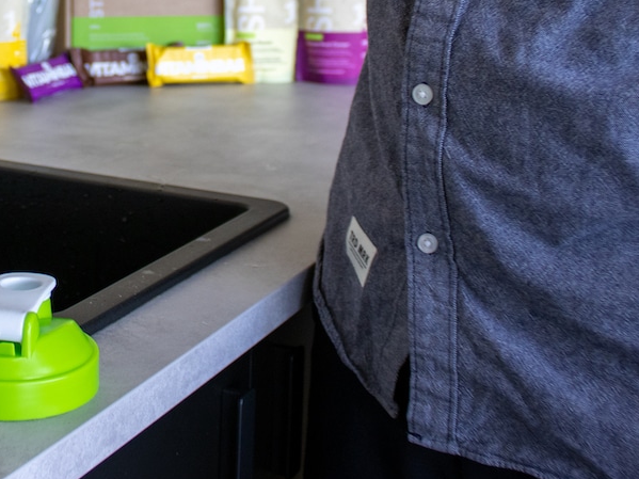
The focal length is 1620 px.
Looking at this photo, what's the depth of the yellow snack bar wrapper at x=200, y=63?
Its depth is about 185.3 centimeters.

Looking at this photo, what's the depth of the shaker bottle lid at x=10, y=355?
Its depth is about 93.0 centimeters.

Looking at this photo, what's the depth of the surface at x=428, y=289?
Its depth is about 107.1 centimeters.

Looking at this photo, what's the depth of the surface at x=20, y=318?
Its depth is about 93.6 centimeters.

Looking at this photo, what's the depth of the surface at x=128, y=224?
Its depth is about 134.3 centimeters.

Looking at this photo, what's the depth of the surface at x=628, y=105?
Its depth is about 100.5 centimeters.

